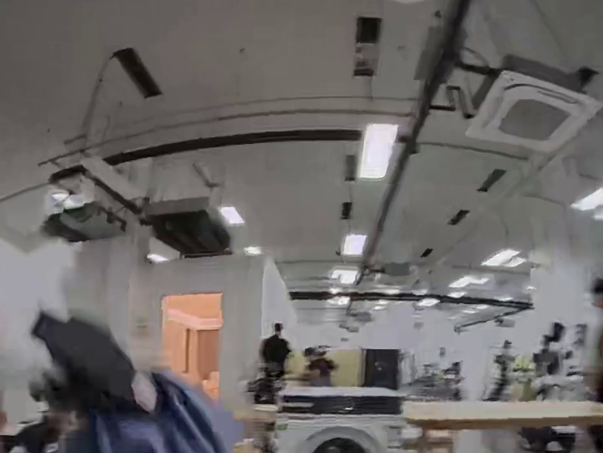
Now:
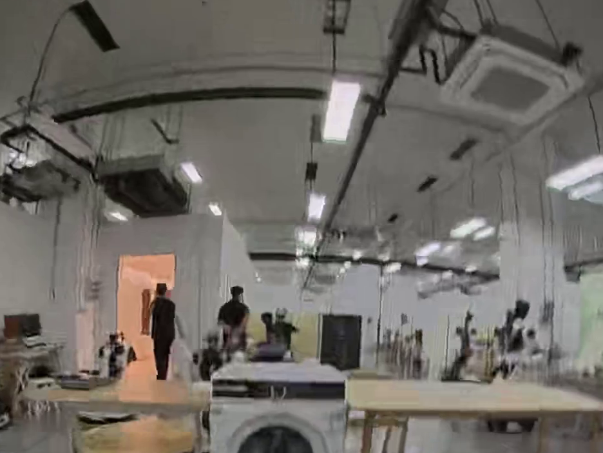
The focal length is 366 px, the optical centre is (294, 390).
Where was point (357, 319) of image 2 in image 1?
[396, 354]
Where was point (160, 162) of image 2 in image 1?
[205, 203]
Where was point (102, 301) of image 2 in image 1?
[148, 339]
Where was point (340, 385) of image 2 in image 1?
[397, 400]
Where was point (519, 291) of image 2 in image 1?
[553, 315]
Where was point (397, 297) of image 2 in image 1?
[434, 331]
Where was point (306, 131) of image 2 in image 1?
[341, 171]
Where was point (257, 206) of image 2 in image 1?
[295, 245]
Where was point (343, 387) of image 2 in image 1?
[399, 402]
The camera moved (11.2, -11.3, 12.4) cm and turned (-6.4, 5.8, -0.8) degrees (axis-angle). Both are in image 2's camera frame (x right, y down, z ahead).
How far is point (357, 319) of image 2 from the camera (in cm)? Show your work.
Match in image 1: (396, 354)
Lens distortion: small
Without the rotation = (396, 354) rotated by (6.4, -5.8, 0.8) degrees = (359, 315)
Disparity in y = 315 − 319 = -4 px, too small to triangulate
Depth by eye ≈ 812.0 cm
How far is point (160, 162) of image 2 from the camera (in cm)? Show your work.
Match in image 1: (205, 203)
Lens distortion: too large to triangulate
Depth by eye ≈ 436.3 cm
